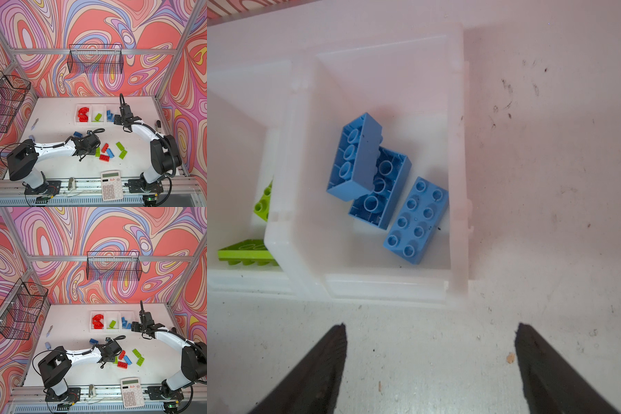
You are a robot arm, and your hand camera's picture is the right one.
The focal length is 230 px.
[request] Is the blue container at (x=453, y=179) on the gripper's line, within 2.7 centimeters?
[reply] nope
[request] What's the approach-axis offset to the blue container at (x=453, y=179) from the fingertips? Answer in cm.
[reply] 6.7 centimeters
